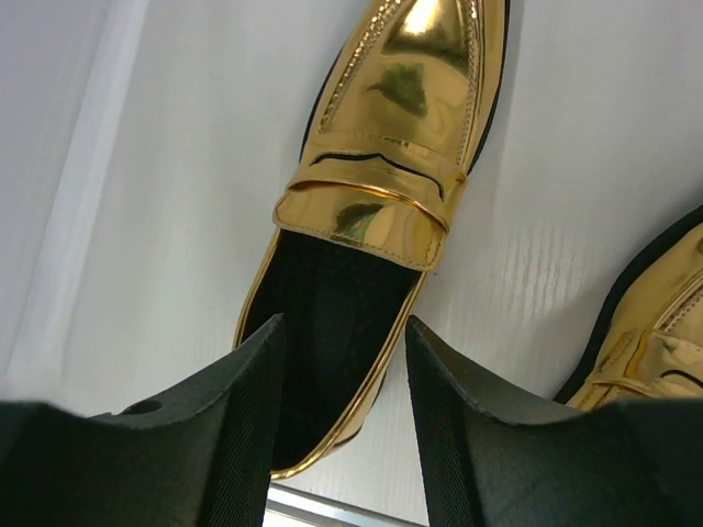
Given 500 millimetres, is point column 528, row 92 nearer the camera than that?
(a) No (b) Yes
(b) Yes
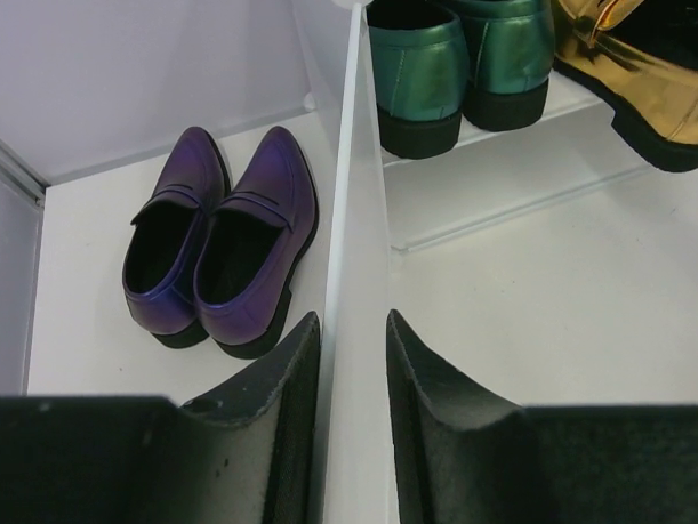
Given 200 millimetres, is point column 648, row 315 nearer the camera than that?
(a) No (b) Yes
(a) No
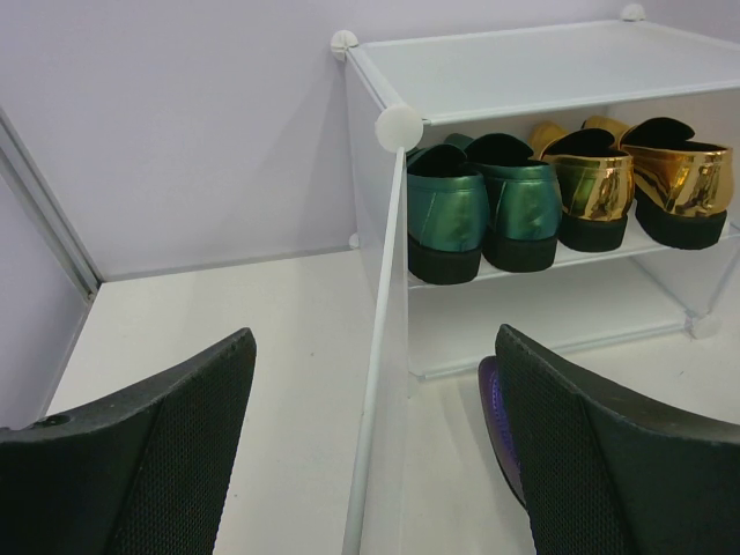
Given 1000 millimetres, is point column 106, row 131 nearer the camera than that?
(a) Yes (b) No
(a) Yes
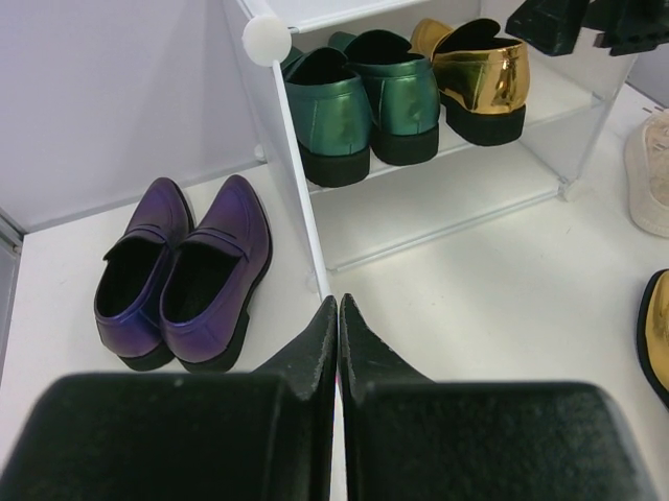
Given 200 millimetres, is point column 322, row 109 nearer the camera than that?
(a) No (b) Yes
(a) No
